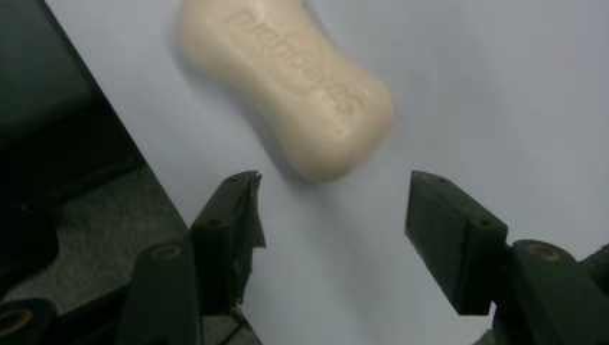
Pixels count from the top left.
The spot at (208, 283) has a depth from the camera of 7 cm.
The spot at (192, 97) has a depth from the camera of 14 cm.
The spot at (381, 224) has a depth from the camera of 16 cm.
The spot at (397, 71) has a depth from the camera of 15 cm.
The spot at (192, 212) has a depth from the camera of 15 cm.
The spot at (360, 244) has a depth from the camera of 16 cm.
